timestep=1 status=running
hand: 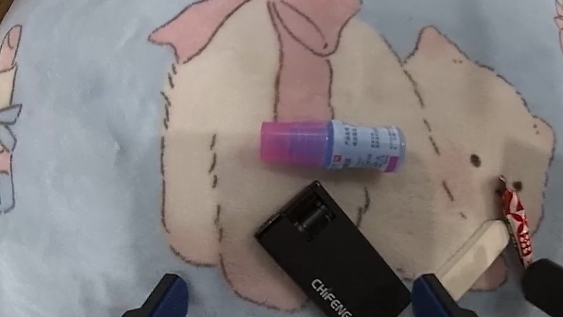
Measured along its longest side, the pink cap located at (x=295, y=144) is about 2.5 centimeters.
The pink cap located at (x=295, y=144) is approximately 1.6 centimeters in width.
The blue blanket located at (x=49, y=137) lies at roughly 10.8 centimeters from the camera.
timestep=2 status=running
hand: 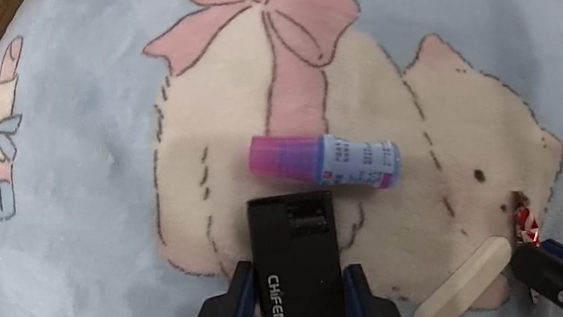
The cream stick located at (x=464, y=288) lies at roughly 12.2 centimeters from the camera.
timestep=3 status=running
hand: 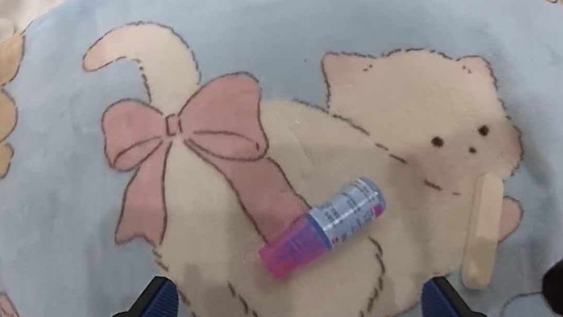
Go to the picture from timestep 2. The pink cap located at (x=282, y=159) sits 11.4 centimeters from the camera.
